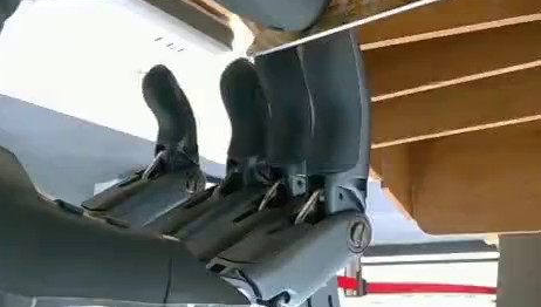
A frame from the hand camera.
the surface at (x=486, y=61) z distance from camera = 15.2 cm
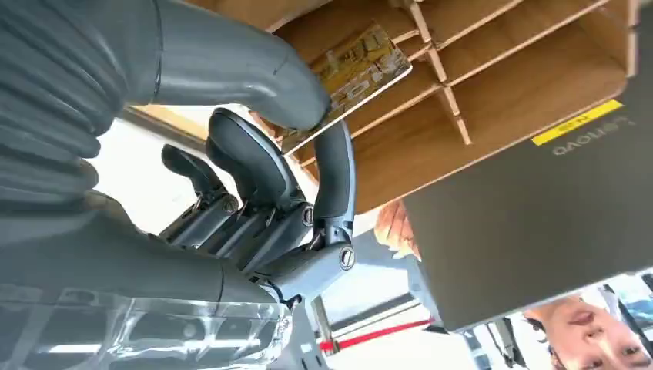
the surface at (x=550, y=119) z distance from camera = 20.9 cm
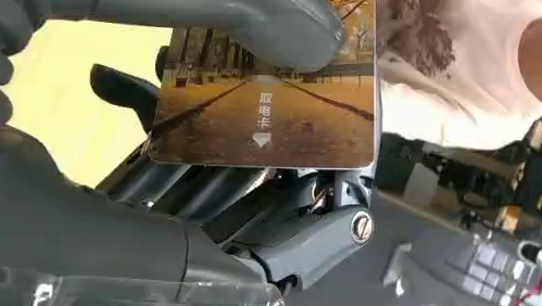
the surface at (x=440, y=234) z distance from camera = 409.8 cm
